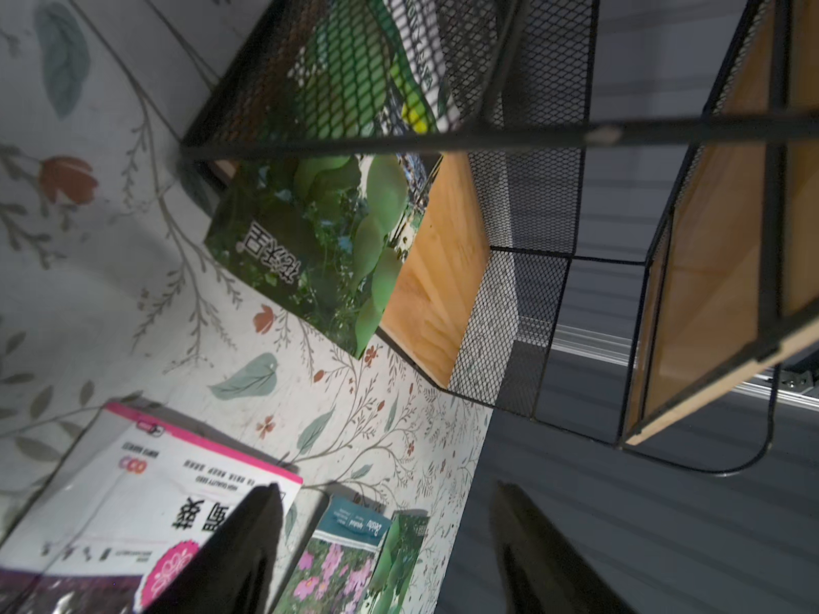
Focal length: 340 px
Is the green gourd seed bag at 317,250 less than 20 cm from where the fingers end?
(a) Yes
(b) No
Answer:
a
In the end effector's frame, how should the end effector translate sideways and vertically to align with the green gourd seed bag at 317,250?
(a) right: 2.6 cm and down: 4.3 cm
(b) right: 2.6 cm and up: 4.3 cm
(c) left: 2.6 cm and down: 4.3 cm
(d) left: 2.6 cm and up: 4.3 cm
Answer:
d
